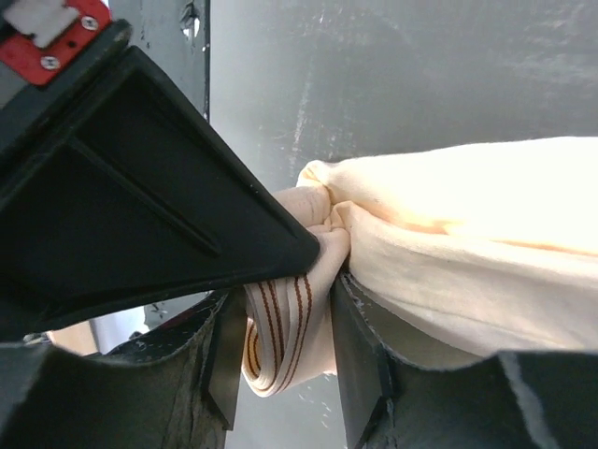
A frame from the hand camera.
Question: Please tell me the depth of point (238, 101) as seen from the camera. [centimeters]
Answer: 17.7 centimeters.

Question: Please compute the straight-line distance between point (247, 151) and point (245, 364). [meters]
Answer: 0.100 meters.

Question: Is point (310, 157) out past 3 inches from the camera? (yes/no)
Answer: Yes.

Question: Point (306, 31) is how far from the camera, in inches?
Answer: 5.3 inches.

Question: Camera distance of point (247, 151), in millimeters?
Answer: 182 millimeters.

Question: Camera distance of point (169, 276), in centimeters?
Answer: 10.2 centimeters.

